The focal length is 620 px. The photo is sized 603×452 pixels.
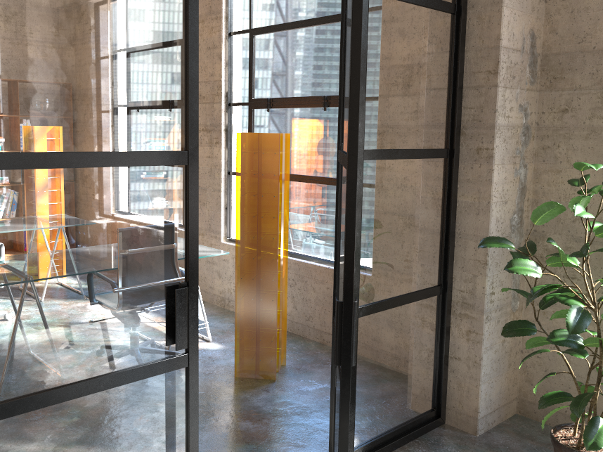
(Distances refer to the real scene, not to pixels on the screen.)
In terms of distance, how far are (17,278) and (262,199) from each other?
2271 millimetres

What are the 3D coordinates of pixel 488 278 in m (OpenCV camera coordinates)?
(1.00, 0.28, 3.37)

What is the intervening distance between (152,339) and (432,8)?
212 centimetres

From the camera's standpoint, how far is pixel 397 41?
298 centimetres

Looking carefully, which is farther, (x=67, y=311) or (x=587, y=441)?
(x=587, y=441)

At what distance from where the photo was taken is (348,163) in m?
2.01

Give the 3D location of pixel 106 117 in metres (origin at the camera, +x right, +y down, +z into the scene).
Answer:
(-0.63, -0.35, 2.00)

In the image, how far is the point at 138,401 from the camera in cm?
222

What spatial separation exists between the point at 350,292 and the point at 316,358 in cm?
264

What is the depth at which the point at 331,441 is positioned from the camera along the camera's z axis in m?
2.98

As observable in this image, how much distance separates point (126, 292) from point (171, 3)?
100 centimetres

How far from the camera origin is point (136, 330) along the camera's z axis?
218 centimetres

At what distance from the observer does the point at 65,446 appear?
205 cm

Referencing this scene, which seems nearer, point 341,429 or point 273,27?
point 341,429

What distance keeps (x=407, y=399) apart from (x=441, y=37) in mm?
1926

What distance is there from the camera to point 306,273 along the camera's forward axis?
500 cm

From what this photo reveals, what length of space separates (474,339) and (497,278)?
35cm

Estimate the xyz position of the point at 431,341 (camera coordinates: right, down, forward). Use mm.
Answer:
(720, 640, 3499)

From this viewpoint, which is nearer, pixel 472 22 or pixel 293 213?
pixel 472 22

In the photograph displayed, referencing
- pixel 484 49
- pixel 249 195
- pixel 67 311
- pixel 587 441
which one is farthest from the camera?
pixel 249 195

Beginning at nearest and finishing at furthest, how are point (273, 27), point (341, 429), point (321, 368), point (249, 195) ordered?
point (341, 429), point (249, 195), point (321, 368), point (273, 27)

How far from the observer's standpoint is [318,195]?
4930 millimetres

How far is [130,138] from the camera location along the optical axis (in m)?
2.07
